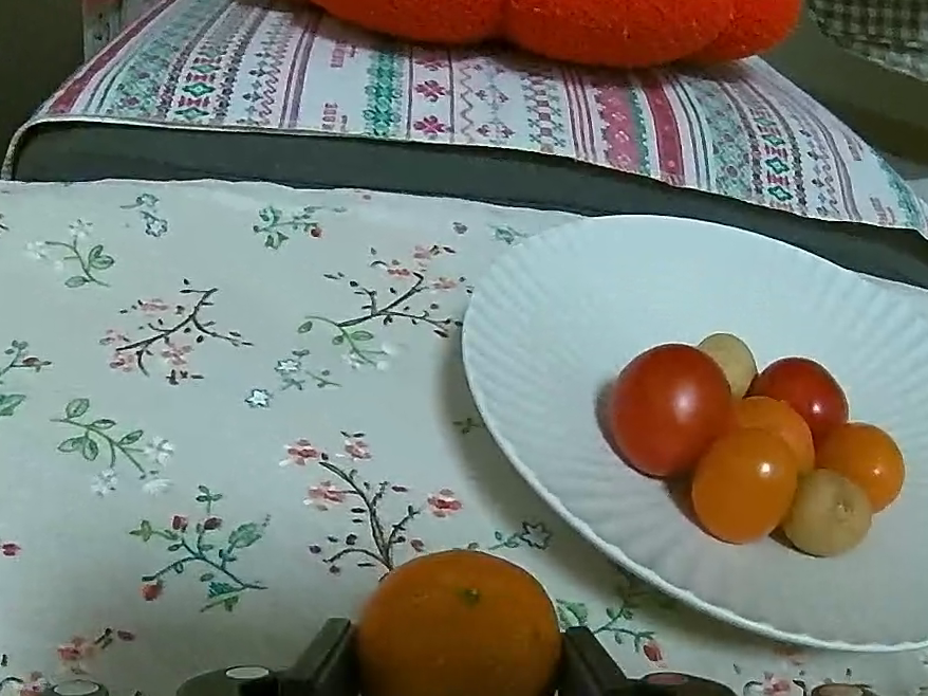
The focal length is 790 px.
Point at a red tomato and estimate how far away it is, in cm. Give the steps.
Pixel: (670, 401)
Endpoints: (621, 456), (711, 359)
Size in the image = √((711 − 621)² + (456 − 359)²) = 132 px
Physical size ≈ 4.1 cm
Depth = focal length × physical size / size in the image = 790 × 4.1 / 132 = 24.5 cm
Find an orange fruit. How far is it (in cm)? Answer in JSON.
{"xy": [459, 635], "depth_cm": 13.5}
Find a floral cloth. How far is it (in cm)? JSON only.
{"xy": [118, 435], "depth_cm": 23.8}
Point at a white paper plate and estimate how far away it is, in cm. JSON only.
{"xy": [594, 291], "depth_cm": 29.1}
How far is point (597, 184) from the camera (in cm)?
37.2
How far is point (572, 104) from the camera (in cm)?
37.8
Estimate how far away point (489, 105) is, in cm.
36.9
